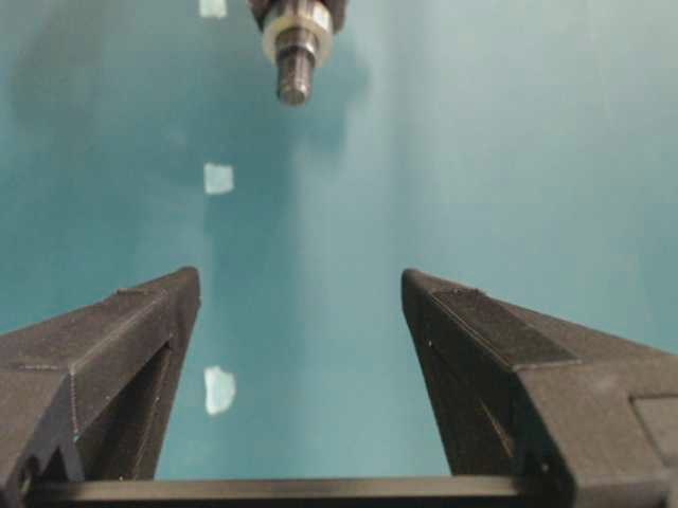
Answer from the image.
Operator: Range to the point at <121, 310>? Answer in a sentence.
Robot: Along the camera's viewing axis, the point at <121, 310> is 11.3 cm out.
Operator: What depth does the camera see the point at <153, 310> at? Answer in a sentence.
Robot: The point at <153, 310> is at a depth of 11.8 cm.
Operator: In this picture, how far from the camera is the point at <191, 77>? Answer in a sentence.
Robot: The estimated depth of the point at <191, 77> from the camera is 30.5 cm.
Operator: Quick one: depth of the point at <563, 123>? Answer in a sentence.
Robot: The range from the camera to the point at <563, 123> is 31.4 cm.
